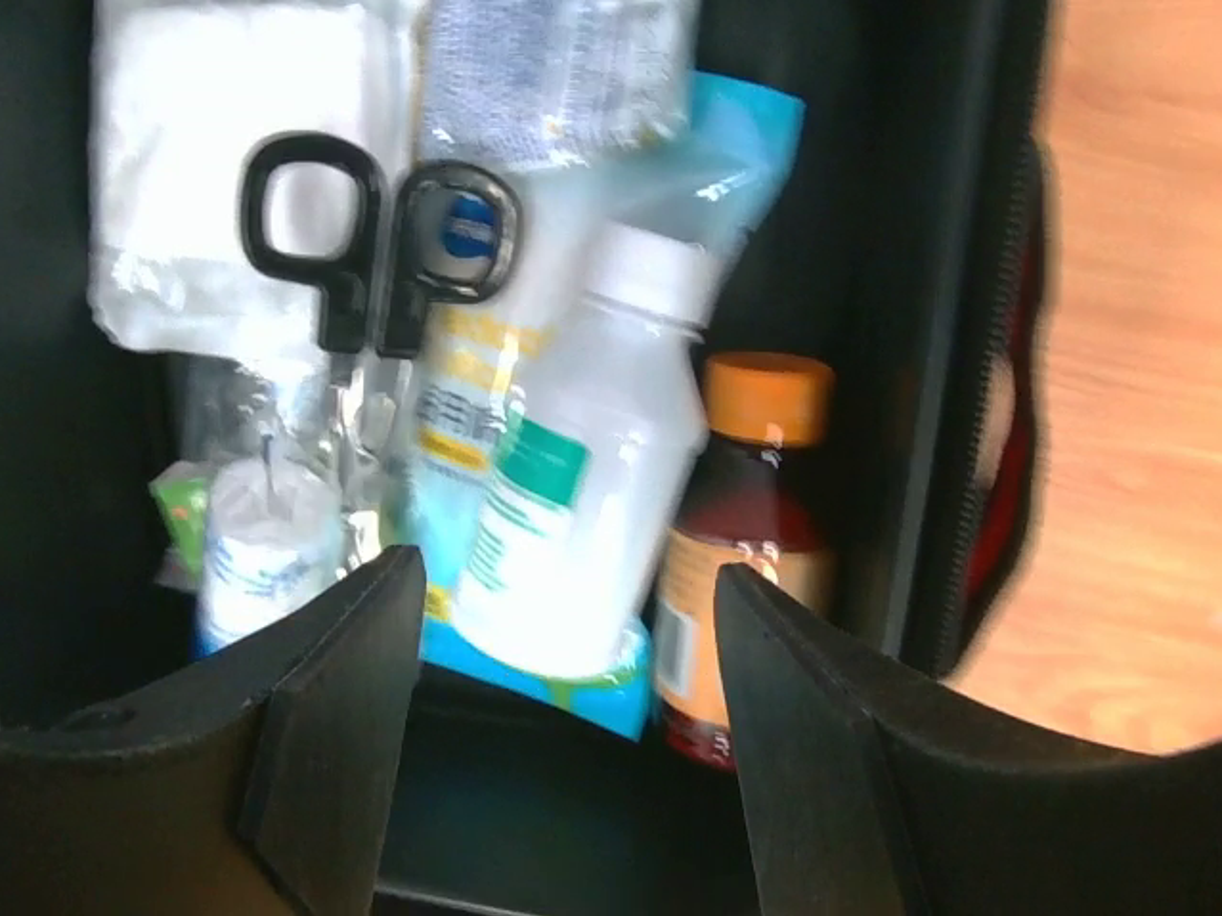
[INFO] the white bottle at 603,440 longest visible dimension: 10.0 cm
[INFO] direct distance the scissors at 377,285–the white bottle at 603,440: 7.2 cm
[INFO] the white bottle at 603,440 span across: 4.1 cm
